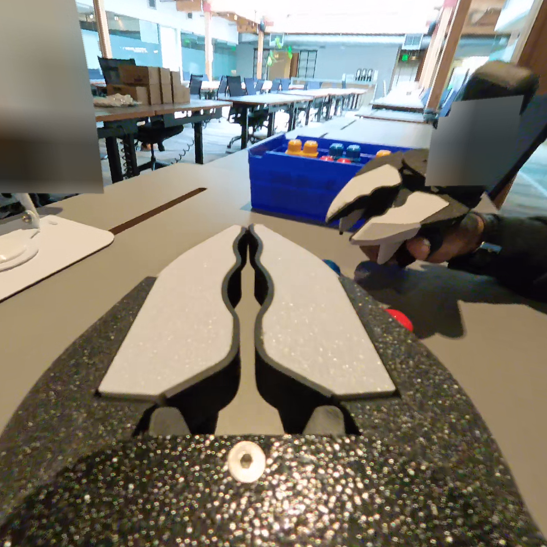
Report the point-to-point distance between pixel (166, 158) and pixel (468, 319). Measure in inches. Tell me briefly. Straight line: 149.5 inches.
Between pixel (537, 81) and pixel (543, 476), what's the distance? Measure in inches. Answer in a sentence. That's roughly 10.3 inches.
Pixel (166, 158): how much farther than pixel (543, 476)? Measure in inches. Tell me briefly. 129.9 inches more distance.
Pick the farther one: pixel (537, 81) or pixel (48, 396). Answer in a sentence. Pixel (537, 81), it's more distant.
